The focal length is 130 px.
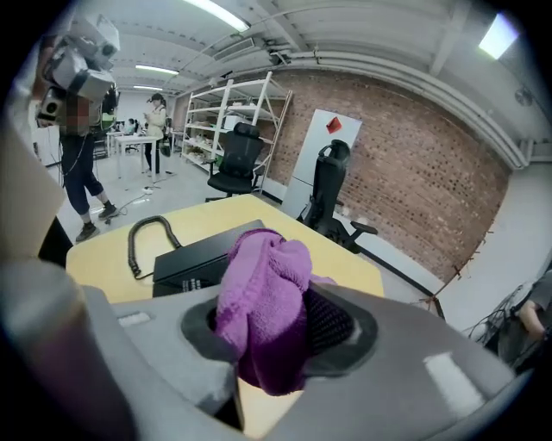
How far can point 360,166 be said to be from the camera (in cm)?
154.3

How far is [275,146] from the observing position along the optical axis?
216.6cm

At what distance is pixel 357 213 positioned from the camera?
1734mm

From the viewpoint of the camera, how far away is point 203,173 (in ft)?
8.291

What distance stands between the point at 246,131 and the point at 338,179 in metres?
1.390

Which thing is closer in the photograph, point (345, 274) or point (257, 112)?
point (345, 274)

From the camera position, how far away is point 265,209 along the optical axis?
0.477 meters

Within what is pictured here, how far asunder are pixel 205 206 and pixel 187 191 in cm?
189.1

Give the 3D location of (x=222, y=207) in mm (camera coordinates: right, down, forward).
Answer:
(-182, -37, 397)

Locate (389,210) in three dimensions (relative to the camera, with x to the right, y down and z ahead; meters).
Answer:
(1.493, -0.111, 1.469)

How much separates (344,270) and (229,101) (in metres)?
3.803

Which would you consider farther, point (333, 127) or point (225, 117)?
point (225, 117)

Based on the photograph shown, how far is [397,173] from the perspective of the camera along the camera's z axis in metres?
1.295

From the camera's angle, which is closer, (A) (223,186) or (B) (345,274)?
(B) (345,274)

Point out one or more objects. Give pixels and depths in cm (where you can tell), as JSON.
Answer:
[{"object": "bunched purple cloth", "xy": [263, 293]}, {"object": "black desk phone", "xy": [202, 256], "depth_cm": 16.4}]

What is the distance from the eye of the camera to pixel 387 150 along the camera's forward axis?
1.281 metres

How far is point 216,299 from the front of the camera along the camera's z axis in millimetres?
66

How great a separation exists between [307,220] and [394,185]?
1.398 metres
